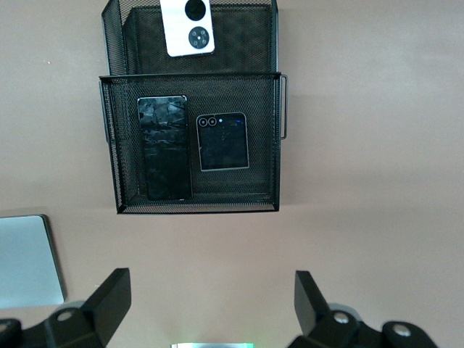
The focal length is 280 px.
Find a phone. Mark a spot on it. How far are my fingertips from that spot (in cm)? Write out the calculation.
Where the fingertips would meet: at (215, 277), depth ≈ 16.4 cm
Phone: at (162, 114), depth ≈ 40.3 cm
Forward = object depth − fingertip depth = 40.3 − 16.4 = 23.9 cm
Right of the fingertips ≈ -9.3 cm
Down from the fingertips ≈ -14.7 cm
Total distance = √(forward² + right² + down²) = √(23.9² + (-9.3)² + (-14.7)²) = 29.6 cm
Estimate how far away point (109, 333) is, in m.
0.126
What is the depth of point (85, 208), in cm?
58.2
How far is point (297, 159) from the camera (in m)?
0.558
